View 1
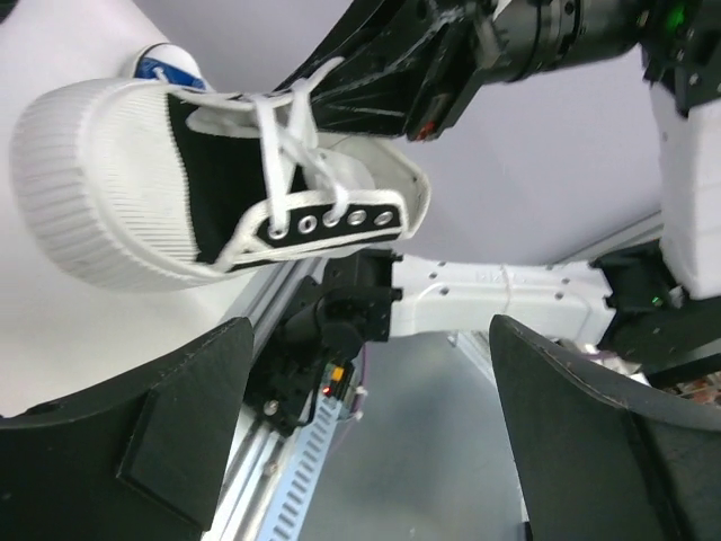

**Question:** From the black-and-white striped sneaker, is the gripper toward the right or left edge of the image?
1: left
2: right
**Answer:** 2

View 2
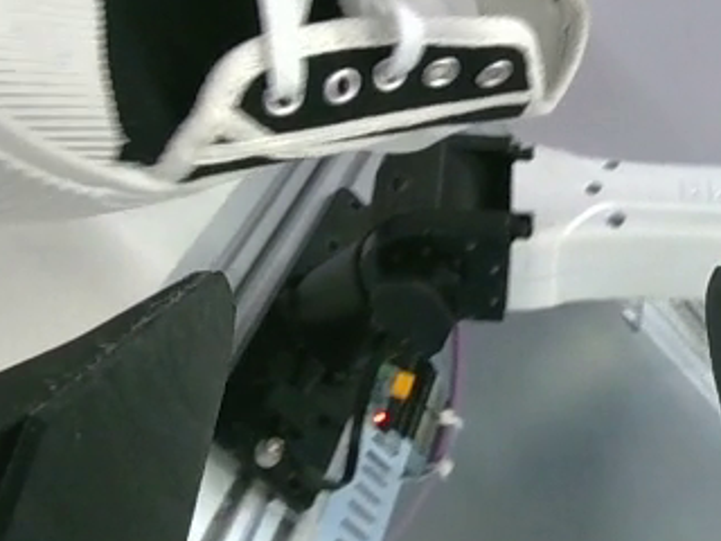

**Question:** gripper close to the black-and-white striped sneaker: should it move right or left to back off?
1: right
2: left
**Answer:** 1

